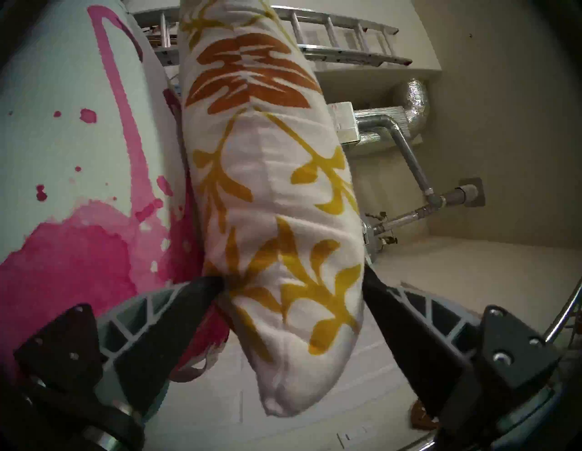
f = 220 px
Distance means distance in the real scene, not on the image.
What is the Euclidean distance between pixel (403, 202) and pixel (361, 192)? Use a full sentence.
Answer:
The actual distance between pixel (403, 202) and pixel (361, 192) is close to 57.3 centimeters.
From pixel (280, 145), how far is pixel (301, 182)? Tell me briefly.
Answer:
Pixel (280, 145) and pixel (301, 182) are 2.3 centimeters apart.
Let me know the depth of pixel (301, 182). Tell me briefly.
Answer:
In camera coordinates, pixel (301, 182) has a depth of 10.2 centimeters.
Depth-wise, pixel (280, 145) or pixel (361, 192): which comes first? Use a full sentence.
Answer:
Of pixel (280, 145) and pixel (361, 192), the lower depth value goes to pixel (280, 145).
